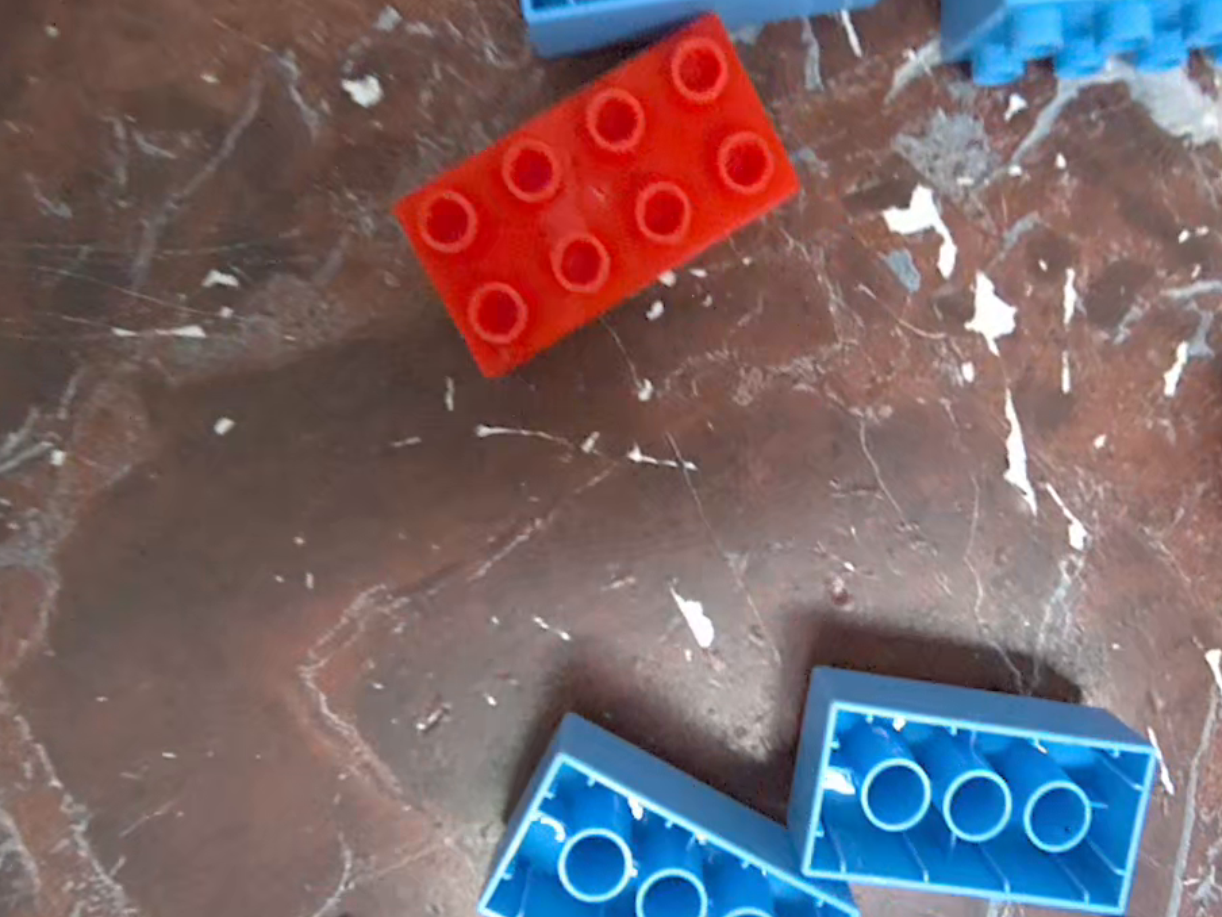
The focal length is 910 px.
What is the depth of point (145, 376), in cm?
17.1
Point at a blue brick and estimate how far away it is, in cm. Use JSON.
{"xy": [648, 878], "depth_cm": 16.8}
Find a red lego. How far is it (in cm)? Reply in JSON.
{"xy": [648, 162], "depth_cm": 15.8}
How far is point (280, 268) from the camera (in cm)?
17.1
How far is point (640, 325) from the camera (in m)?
0.178
